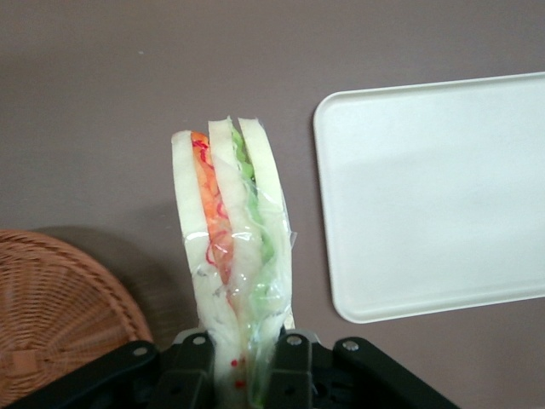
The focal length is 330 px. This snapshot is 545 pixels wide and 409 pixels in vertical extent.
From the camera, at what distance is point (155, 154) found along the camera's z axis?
0.371 meters

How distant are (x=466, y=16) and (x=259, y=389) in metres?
0.456

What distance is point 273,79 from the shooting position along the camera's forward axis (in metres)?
0.376

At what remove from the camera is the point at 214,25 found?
37.0 cm

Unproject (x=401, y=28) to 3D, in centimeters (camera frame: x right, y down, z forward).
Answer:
(14.7, -21.0, 38.1)

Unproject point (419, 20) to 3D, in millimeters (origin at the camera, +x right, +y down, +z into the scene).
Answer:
(168, -220, 382)

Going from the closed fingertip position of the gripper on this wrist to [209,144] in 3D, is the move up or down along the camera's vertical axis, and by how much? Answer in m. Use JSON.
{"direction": "up", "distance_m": 0.085}

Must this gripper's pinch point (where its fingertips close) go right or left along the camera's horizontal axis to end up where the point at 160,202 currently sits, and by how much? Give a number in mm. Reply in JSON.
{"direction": "left", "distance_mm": 117}

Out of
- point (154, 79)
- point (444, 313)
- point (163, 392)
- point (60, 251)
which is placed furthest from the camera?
point (444, 313)

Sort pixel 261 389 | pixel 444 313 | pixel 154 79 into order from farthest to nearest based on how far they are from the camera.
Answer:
pixel 444 313
pixel 154 79
pixel 261 389

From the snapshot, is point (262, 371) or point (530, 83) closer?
point (262, 371)

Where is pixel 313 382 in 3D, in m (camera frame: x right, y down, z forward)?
(0.012, 0.054, 0.102)

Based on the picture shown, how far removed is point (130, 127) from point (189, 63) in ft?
0.320

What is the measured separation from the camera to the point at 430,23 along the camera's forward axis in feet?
1.256

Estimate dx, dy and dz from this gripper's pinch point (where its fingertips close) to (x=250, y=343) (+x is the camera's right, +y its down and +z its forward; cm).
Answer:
(0.3, -0.2, -4.0)

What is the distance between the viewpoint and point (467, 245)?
0.393 meters

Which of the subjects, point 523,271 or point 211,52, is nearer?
point 211,52

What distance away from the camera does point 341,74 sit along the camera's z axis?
1.245ft

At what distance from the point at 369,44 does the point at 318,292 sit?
0.294 m

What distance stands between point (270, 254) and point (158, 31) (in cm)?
34.1

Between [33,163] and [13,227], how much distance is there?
0.075 m

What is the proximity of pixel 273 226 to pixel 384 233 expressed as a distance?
275mm

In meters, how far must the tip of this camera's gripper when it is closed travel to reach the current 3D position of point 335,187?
0.244

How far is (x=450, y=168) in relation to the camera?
0.388 meters

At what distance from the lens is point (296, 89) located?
1.238 feet

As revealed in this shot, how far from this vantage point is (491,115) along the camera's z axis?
0.388m

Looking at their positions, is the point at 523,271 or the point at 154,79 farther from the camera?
the point at 523,271
